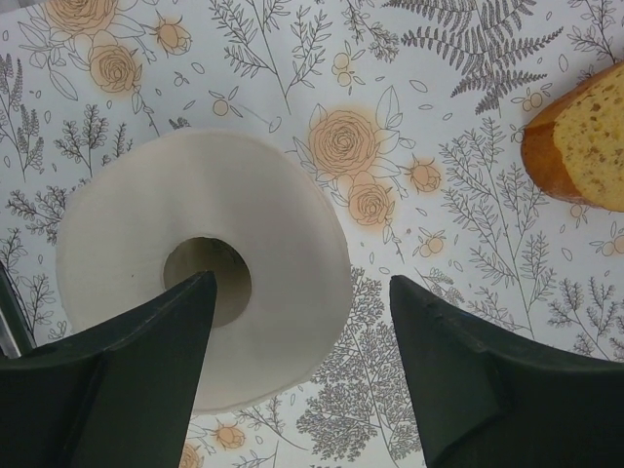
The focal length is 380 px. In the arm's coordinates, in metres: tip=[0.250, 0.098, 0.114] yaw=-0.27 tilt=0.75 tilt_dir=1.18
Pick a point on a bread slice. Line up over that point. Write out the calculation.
Bread slice: at (572, 143)
Where the gripper would land: (300, 283)
Error right in the picture ~ 0.164 m
Error up in the picture ~ 0.063 m
Picture right, in the arm's axes = (cos(yaw), sin(yaw)) = (cos(-0.27), sin(-0.27)) = (0.964, -0.267)
Picture up, in the arm's axes = (-sin(yaw), cos(yaw)) = (0.267, 0.964)
Move = error right * picture right + error up * picture up = 0.164 * (0.964, -0.267) + 0.063 * (0.267, 0.964) = (0.175, 0.017) m
Goal = tip + move = (0.250, 0.098) + (0.175, 0.017) = (0.425, 0.115) m
Length of the move = sqrt(0.175**2 + 0.017**2) = 0.176 m
Lined up already (within 0.02 m)? 0.176 >= 0.02, so no
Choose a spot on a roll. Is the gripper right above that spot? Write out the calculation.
Roll: at (196, 200)
Where the gripper would land: (300, 283)
Error right in the picture ~ -0.038 m
Error up in the picture ~ 0.032 m
Picture right, in the arm's axes = (cos(yaw), sin(yaw)) = (cos(-0.27), sin(-0.27)) = (0.964, -0.267)
Picture up, in the arm's axes = (-sin(yaw), cos(yaw)) = (0.267, 0.964)
Move = error right * picture right + error up * picture up = -0.038 * (0.964, -0.267) + 0.032 * (0.267, 0.964) = (-0.028, 0.041) m
Goal = tip + move = (0.250, 0.098) + (-0.028, 0.041) = (0.222, 0.139) m
Length of the move = sqrt((-0.028)**2 + 0.041**2) = 0.050 m
Lined up (within 0.02 m)? 0.050 >= 0.02, so no
